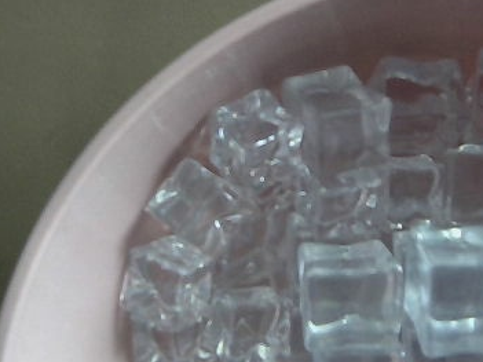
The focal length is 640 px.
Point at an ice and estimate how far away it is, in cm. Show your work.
Position in the image: (458, 274)
Opposite edges: (453, 227), (461, 353)
Span in the image = √((461 − 453)² + (353 − 227)²) = 126 px
Actual span ≈ 3.2 cm
Depth = focal length × actual span ÷ span in the image = 640 × 3.2 ÷ 126 = 16.3 cm
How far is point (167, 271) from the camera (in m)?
0.173
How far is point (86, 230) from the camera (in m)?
0.140
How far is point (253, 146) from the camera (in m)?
0.168
